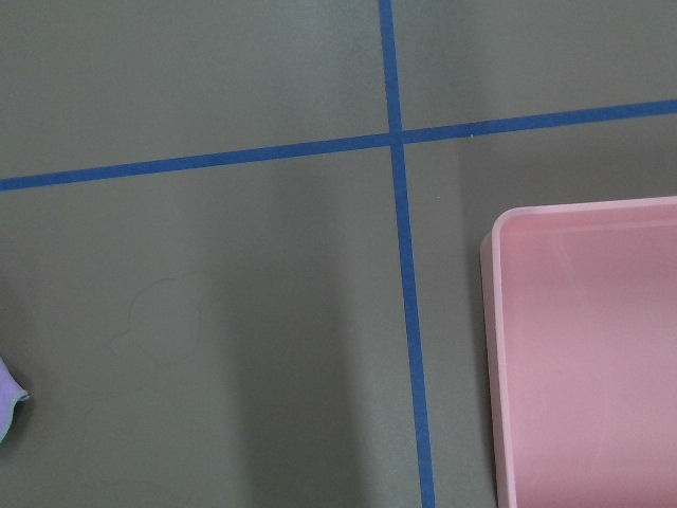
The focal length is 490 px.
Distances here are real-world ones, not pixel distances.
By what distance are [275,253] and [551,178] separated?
0.711 feet

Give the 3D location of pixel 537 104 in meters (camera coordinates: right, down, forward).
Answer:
(0.148, -0.111, 0.365)

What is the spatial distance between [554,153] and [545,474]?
236mm

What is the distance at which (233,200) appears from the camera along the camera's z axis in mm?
392

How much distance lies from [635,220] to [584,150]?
0.203 feet

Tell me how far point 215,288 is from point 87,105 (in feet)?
0.620

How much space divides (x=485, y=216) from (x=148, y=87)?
0.290m

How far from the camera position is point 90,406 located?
405mm

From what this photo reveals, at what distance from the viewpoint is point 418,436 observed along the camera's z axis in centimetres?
37.2

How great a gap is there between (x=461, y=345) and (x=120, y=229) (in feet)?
0.950

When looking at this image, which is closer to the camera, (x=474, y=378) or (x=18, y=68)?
(x=474, y=378)

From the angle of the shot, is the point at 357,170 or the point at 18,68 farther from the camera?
the point at 18,68

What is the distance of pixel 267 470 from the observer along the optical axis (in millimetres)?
386

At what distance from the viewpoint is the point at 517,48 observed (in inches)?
14.44

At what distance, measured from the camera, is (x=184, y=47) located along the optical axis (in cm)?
39.9

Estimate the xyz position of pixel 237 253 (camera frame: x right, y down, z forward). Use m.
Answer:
(-0.082, 0.001, 0.391)

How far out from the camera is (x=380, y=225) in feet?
1.239

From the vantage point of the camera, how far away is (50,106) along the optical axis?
413 mm

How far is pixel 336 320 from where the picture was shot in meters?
0.381

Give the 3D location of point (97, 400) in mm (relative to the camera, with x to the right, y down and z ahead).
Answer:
(-200, 123, 404)
